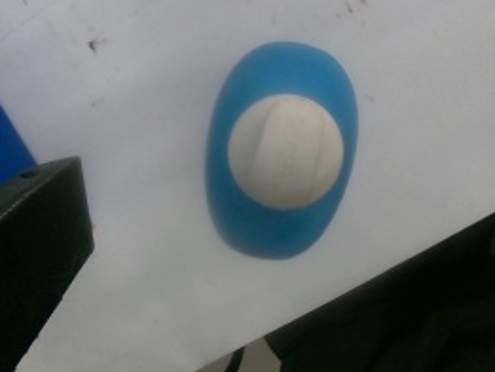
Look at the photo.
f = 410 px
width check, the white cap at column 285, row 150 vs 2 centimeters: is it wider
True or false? true
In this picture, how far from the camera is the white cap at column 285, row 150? 11.0 centimeters
